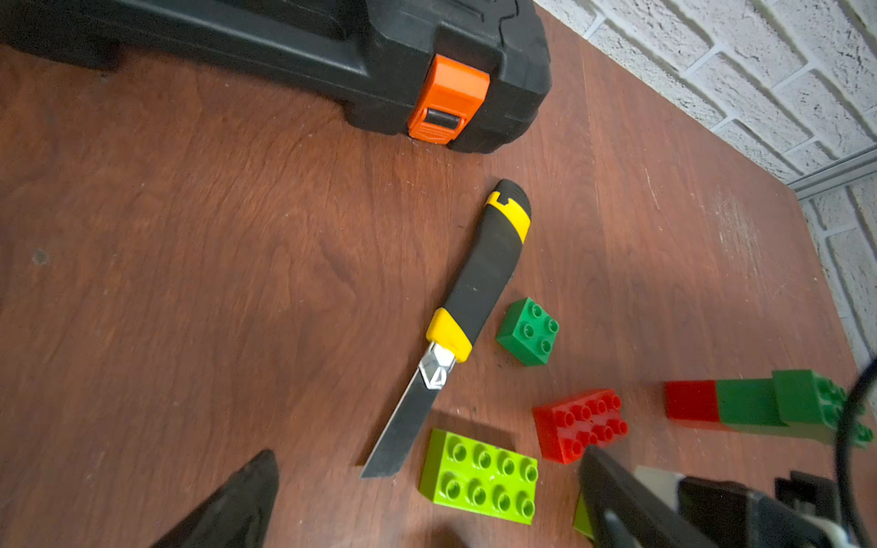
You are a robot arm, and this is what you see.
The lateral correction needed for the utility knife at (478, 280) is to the right.
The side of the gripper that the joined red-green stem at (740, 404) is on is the right.
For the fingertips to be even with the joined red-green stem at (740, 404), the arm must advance 10.5 cm.
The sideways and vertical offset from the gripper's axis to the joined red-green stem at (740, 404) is 23.3 cm to the right and 9.3 cm down.
